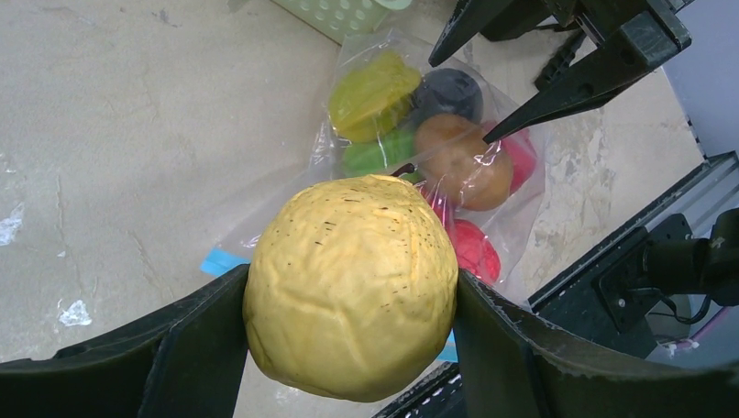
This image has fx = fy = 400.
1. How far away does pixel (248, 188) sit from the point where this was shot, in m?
approx. 0.321 m
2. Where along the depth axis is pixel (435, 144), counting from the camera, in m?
approx. 0.297 m
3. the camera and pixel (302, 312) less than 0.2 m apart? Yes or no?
yes
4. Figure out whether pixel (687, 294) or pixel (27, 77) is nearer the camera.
pixel (27, 77)
